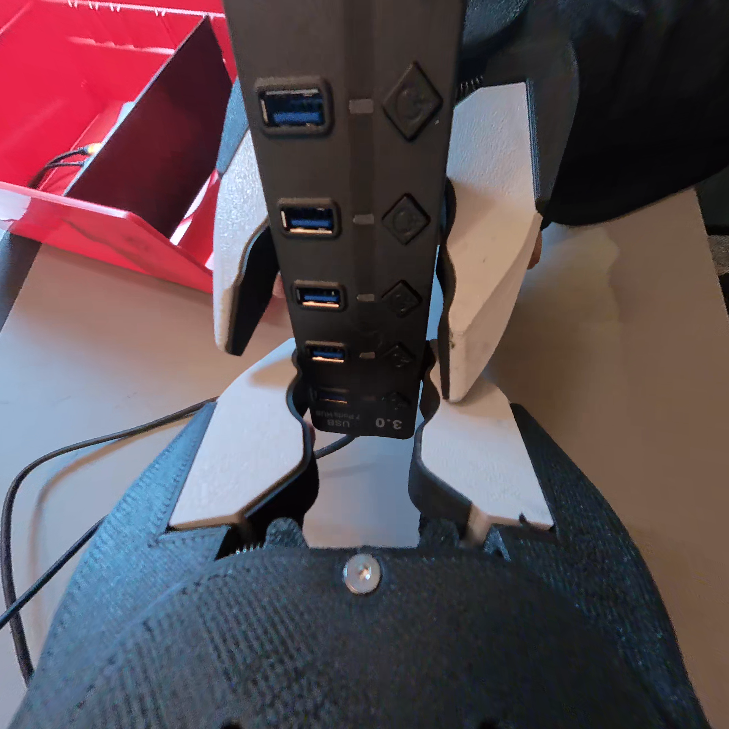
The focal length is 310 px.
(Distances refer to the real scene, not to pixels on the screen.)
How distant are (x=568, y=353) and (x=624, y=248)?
98 millimetres

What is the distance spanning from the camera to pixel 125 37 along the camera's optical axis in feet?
0.90

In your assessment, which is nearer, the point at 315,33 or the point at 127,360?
the point at 315,33

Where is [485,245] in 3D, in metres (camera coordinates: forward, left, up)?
(0.083, -0.033, 0.032)

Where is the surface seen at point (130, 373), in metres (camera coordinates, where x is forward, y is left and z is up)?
(0.240, 0.184, -0.007)

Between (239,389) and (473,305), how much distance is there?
74 millimetres

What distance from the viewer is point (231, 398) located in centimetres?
9.2

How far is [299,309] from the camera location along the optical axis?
0.319 feet

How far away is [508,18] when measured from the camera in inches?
3.45

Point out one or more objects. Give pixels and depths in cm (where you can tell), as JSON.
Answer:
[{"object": "long black USB hub", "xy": [355, 196], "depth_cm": 7.5}, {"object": "pale table", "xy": [119, 334], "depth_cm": 25.2}, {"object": "dark sleeve", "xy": [631, 119], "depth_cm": 21.2}, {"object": "red bin", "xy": [78, 97], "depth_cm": 31.8}, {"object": "thin cable", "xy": [58, 159]}]

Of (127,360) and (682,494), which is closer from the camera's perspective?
(682,494)

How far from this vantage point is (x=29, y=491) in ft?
0.72

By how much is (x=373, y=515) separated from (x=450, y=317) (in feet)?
0.51

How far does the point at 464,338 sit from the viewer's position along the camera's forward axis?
0.08m

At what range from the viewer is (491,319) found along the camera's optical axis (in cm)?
8.4

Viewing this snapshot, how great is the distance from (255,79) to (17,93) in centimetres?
41.1

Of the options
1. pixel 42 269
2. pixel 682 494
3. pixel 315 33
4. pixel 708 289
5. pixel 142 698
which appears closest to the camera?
pixel 142 698

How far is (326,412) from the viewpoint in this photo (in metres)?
0.12
